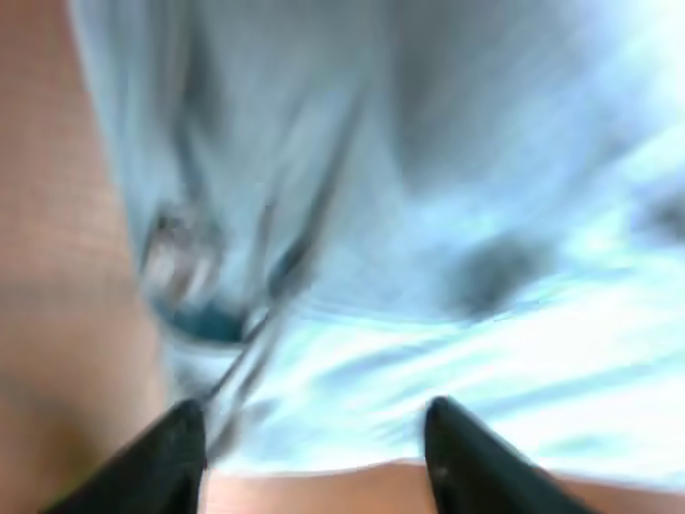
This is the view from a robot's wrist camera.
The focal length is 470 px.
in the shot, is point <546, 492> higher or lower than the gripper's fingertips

lower

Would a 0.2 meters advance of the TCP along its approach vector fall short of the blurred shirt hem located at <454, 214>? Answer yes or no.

no

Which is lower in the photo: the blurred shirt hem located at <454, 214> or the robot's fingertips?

the robot's fingertips

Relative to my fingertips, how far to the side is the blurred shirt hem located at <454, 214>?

right 0.048 meters

